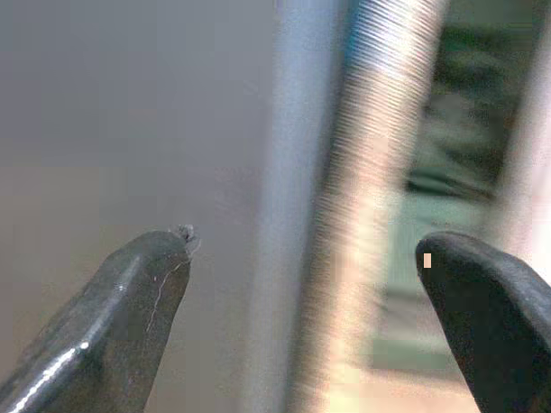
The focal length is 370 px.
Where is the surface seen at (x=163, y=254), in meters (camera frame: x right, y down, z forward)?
(-0.024, 0.011, 0.081)

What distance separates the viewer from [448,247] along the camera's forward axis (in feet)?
0.285

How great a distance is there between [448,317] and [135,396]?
0.071m

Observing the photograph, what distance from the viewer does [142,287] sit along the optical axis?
7.0cm

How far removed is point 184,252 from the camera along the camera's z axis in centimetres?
9.2

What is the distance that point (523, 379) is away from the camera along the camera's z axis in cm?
6.4

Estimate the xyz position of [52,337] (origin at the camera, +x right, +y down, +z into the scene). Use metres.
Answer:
(-0.034, 0.020, 0.056)

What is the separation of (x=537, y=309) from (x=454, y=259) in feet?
0.068

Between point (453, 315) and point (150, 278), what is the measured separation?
0.221 ft

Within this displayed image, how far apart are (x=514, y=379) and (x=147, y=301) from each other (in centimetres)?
7.1

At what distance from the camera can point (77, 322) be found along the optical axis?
0.060 m

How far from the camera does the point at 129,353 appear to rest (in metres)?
0.070

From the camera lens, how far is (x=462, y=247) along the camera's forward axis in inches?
3.24

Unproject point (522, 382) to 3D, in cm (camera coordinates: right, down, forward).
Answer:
(4.4, 3.1, 6.5)

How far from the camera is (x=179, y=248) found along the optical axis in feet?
0.289

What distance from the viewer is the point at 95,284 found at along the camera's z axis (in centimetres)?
6.7
